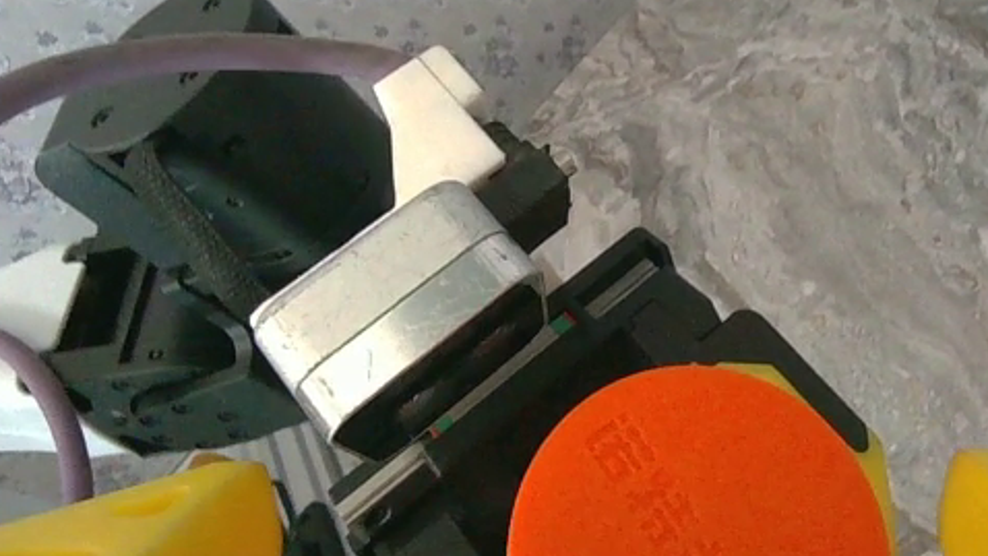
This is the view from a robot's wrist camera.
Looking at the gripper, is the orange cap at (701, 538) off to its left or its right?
right
